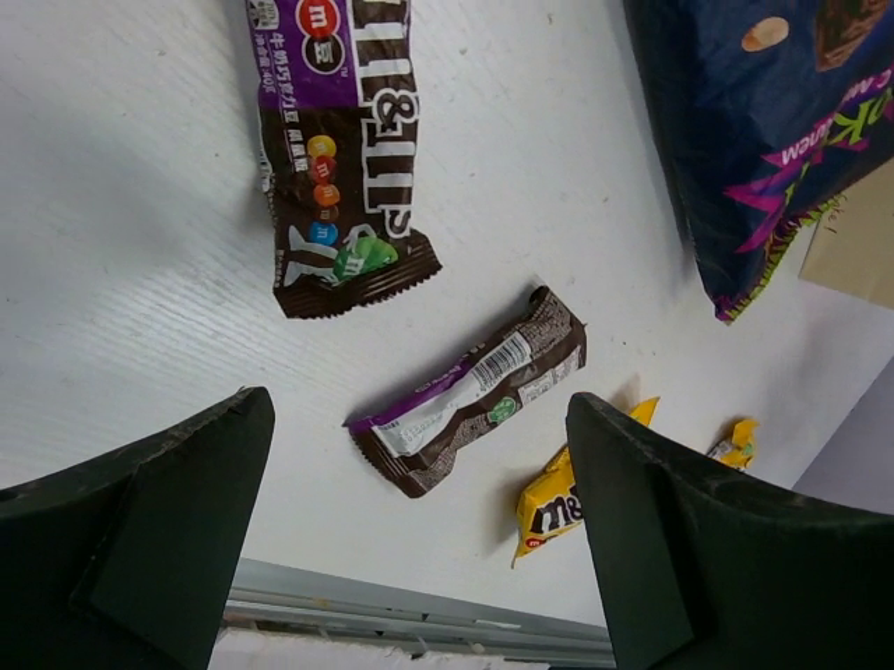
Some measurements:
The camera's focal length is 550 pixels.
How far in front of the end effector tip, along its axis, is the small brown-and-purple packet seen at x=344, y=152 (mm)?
72 mm

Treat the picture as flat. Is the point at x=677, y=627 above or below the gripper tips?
below

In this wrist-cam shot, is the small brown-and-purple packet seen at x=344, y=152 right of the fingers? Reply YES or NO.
NO

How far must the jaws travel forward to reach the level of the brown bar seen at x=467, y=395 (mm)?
62 mm

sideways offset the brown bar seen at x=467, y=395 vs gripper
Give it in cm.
1.9 cm to the right

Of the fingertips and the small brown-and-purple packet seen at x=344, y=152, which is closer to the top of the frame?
the small brown-and-purple packet seen at x=344, y=152

